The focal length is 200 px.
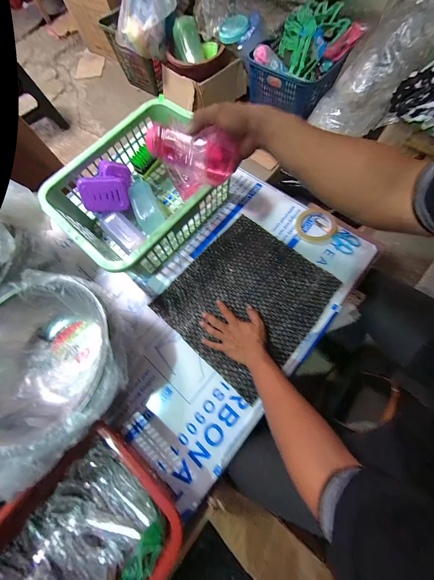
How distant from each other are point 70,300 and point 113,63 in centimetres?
194.0

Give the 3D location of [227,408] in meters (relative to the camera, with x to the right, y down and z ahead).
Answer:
(0.022, 0.246, 0.418)

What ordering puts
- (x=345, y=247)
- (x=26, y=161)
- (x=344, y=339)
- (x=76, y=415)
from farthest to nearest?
(x=26, y=161), (x=344, y=339), (x=345, y=247), (x=76, y=415)

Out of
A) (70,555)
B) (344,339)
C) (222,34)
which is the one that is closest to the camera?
(70,555)

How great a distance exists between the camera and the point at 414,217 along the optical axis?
248 mm

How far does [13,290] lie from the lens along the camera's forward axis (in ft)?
1.250

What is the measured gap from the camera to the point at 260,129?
292 mm

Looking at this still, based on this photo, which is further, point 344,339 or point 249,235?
point 344,339

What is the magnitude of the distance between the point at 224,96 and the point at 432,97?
0.971 metres

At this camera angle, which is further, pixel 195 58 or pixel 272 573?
pixel 195 58

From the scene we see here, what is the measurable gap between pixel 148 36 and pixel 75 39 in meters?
1.003

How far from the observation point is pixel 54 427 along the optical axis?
0.297 m

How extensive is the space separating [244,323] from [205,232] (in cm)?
27.9

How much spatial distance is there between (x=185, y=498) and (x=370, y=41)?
65.73 inches

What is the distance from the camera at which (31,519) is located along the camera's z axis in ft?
1.135

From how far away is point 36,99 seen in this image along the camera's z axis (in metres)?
1.158

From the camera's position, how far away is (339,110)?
95.7 centimetres

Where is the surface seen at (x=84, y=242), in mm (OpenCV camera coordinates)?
(-274, -98, 415)

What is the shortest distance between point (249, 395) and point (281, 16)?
108.51 inches

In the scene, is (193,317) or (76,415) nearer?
(76,415)

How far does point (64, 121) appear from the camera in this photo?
4.170 ft

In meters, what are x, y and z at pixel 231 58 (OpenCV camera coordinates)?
(0.082, -1.267, 1.103)

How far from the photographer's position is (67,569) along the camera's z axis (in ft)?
1.091
